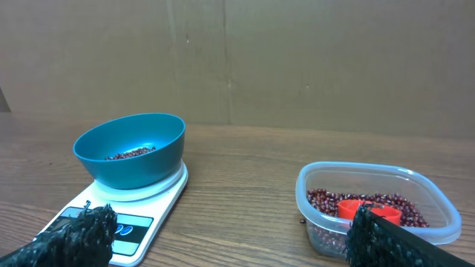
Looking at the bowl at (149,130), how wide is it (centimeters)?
About 13.9 centimeters
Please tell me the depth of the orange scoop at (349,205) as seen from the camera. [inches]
About 11.8 inches
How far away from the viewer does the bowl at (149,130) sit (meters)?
About 0.462 meters
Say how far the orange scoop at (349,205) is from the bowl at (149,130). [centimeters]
About 36.0 centimeters
